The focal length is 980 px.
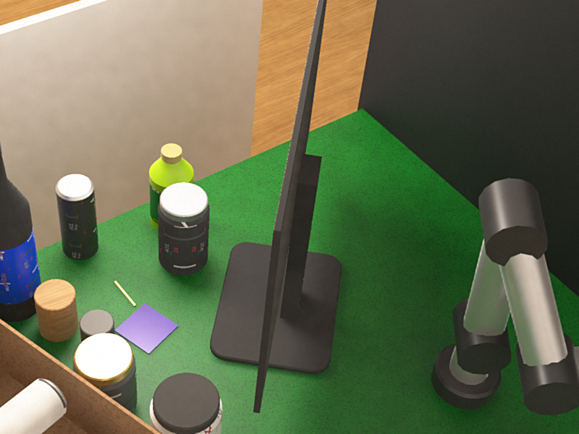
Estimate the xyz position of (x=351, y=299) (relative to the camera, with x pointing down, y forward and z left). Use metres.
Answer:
(0.122, 1.449, -0.092)

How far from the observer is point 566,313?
57.72 inches

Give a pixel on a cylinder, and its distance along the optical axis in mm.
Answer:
(56, 310), 1300 mm

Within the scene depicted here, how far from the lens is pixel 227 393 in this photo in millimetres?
1316

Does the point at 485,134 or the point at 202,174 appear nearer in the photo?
the point at 485,134

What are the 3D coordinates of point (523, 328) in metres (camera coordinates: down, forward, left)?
(0.130, 1.143, -0.273)

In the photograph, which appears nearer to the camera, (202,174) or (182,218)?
(182,218)

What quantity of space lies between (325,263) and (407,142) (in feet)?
1.067

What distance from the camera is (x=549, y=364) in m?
1.145

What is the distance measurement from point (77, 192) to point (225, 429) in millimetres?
386

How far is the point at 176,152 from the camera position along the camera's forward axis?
1.422m

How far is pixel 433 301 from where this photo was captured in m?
1.460

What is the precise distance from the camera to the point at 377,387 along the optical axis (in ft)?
4.411

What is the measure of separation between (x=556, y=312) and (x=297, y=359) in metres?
0.376

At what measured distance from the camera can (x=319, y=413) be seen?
51.48 inches

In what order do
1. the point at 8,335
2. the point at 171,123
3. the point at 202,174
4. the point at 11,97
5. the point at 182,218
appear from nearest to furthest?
1. the point at 8,335
2. the point at 182,218
3. the point at 11,97
4. the point at 171,123
5. the point at 202,174

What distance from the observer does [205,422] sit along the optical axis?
113.7cm

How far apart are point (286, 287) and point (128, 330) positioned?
0.230 m

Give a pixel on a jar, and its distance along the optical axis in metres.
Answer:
[183,228], 1.371 metres
